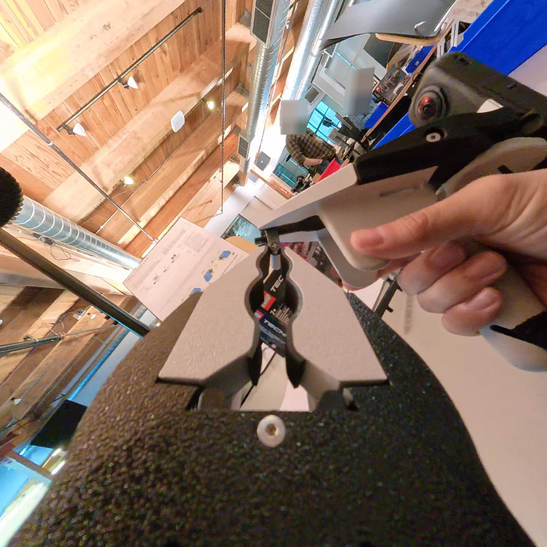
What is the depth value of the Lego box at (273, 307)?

Approximately 46.3 cm.

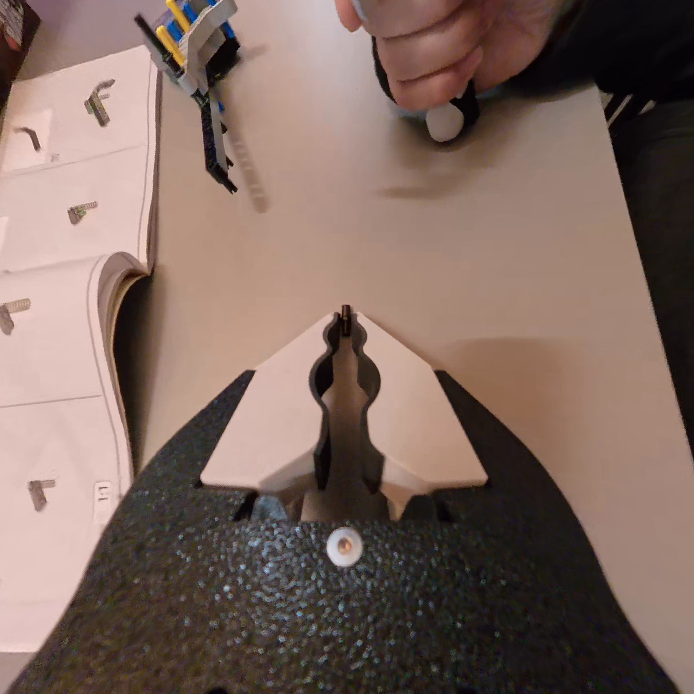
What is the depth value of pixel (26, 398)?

Approximately 14.9 cm.

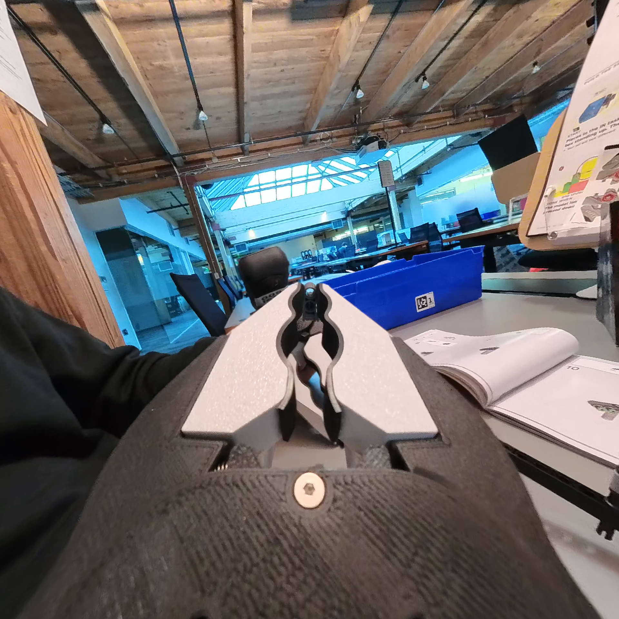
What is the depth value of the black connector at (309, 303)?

Approximately 14.0 cm.

